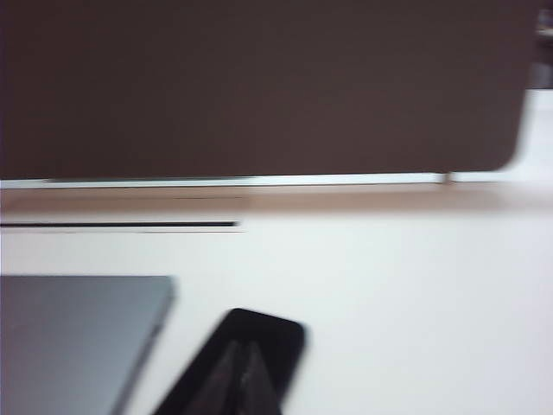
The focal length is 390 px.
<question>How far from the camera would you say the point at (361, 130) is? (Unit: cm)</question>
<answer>About 59 centimetres from the camera.</answer>
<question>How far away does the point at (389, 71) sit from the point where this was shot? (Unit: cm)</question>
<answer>The point at (389, 71) sits about 54 centimetres away.</answer>
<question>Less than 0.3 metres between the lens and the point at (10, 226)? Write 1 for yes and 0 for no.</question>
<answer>0</answer>
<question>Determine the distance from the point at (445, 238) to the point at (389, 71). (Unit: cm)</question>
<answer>Roughly 24 centimetres.</answer>
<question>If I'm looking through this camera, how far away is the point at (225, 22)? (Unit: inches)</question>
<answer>It's 20 inches away.</answer>
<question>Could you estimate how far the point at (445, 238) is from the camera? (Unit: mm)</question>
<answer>Maybe 485 millimetres.</answer>
